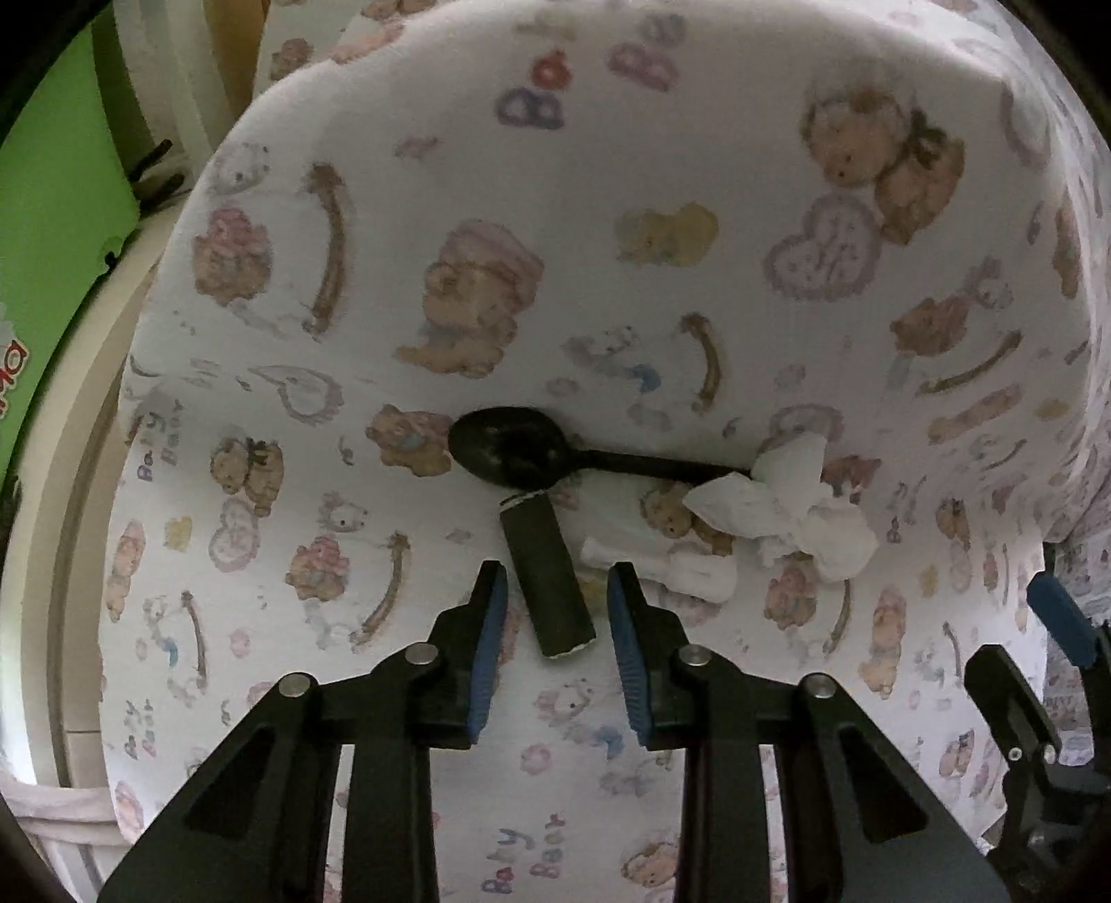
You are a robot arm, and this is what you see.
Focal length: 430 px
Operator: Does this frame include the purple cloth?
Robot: Nope
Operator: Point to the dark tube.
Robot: [549, 584]
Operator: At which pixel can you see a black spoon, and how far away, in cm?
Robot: [514, 449], 13 centimeters
